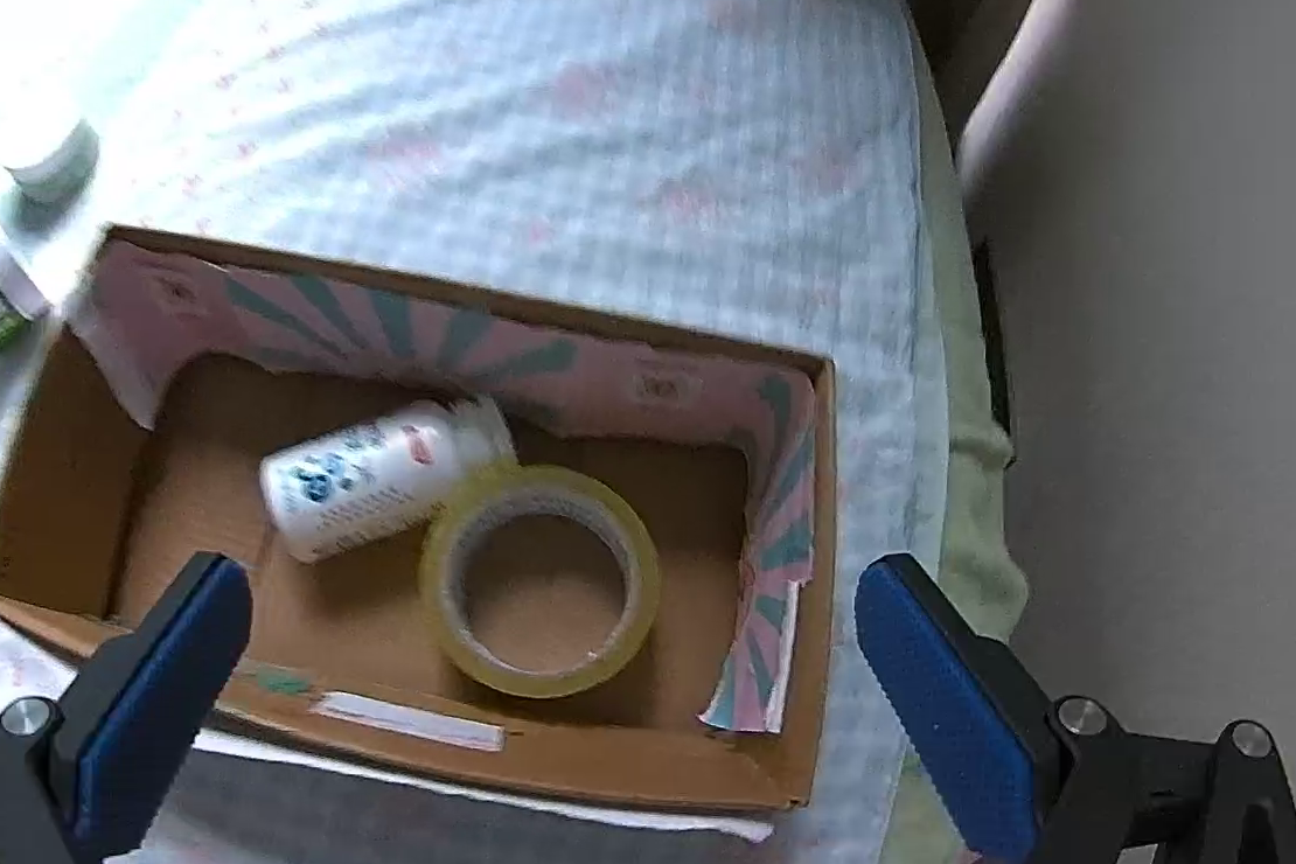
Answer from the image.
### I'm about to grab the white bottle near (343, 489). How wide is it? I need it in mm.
46 millimeters

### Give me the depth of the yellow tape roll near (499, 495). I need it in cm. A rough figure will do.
29 centimeters

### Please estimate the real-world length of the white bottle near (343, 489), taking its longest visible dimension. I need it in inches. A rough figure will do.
4 inches

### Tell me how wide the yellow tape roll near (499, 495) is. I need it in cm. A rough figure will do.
10 centimeters

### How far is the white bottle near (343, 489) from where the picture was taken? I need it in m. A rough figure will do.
0.28 meters

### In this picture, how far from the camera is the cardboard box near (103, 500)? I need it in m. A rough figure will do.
0.28 meters

